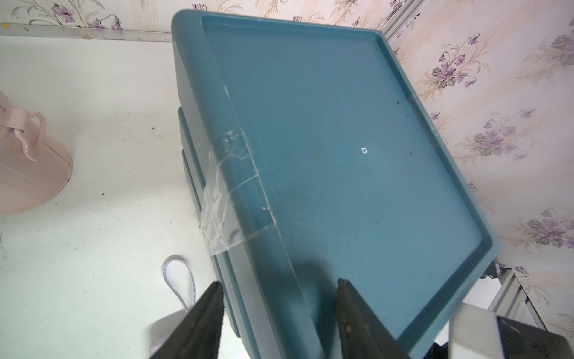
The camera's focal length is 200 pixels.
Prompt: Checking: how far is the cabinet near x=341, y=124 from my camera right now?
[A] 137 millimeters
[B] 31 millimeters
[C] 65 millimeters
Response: [A] 137 millimeters

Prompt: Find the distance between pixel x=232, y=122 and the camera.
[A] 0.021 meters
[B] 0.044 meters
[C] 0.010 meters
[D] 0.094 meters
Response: [D] 0.094 meters

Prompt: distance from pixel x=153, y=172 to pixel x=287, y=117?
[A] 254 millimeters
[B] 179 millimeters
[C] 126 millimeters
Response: [A] 254 millimeters

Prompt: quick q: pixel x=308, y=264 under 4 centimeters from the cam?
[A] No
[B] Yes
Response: [A] No

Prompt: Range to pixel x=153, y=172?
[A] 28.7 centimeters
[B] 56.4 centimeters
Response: [A] 28.7 centimeters

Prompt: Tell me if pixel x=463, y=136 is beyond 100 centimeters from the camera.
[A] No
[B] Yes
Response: [A] No

